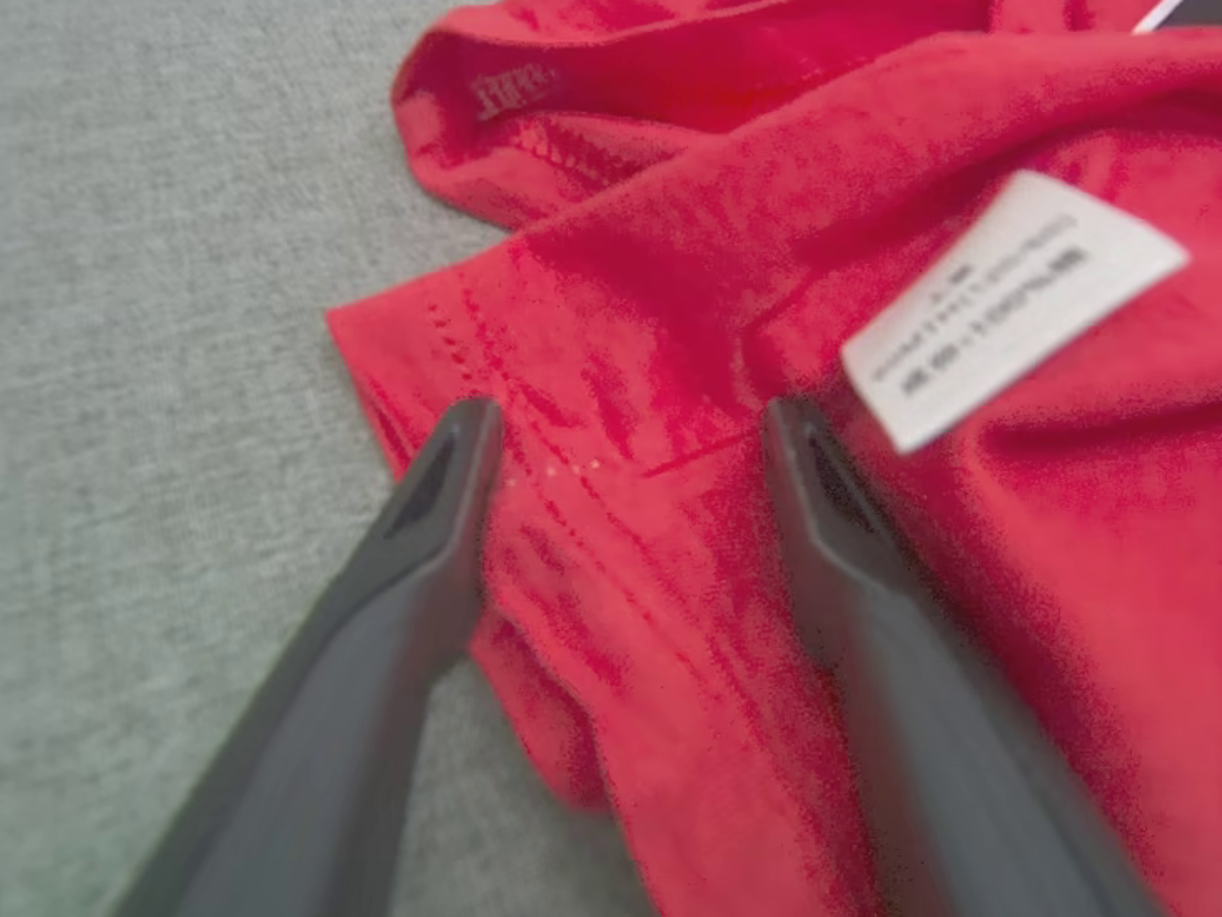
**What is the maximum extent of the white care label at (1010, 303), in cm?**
~3.0 cm

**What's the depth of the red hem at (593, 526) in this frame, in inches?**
~3.7 in

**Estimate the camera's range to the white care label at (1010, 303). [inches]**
~3.1 in

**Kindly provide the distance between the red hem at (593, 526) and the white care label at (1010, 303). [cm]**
~5.1 cm

